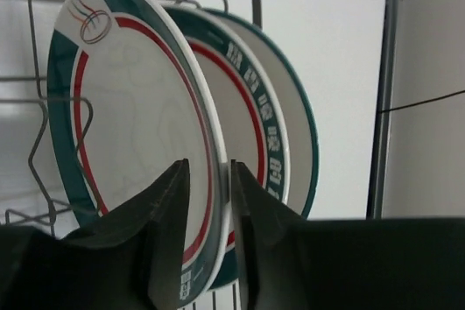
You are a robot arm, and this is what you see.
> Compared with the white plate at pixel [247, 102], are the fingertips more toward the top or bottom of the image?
Bottom.
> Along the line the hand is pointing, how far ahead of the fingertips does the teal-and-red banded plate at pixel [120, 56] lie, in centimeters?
6.8 cm.
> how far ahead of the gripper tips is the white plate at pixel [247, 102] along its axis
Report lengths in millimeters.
60 mm.
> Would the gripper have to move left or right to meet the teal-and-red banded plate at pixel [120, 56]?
Left.
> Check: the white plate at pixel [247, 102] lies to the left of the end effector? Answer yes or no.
No.
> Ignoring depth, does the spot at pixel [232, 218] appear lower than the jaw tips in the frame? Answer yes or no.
Yes.
